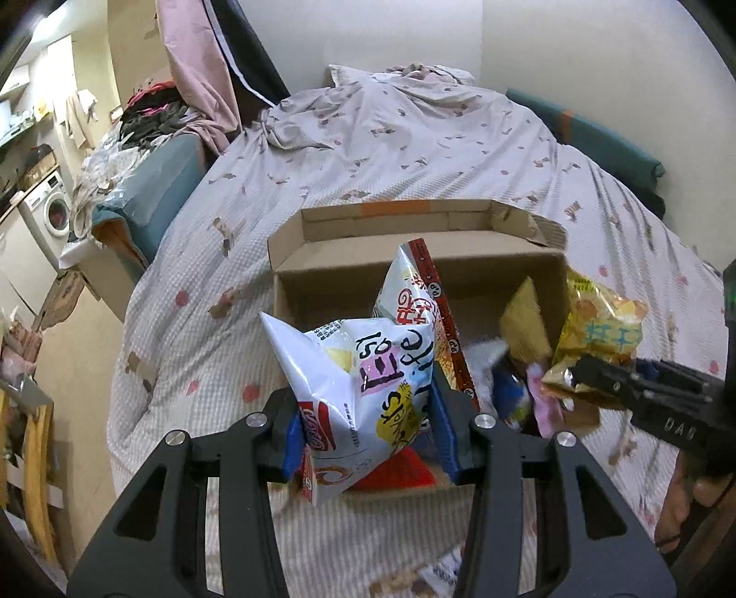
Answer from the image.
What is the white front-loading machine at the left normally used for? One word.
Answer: Laundry
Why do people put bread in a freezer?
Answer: Freezing bread keeps it from going stale or moldy for longer.
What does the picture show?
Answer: A black gripper holds a colorful white package in front of an open cardboard box of packaged items on a bed, while a second gripper at the right holds a yellow package.
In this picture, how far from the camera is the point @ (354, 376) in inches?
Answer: Maybe 3.6 inches.
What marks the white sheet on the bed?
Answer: Small brownish and reddish printed motifs
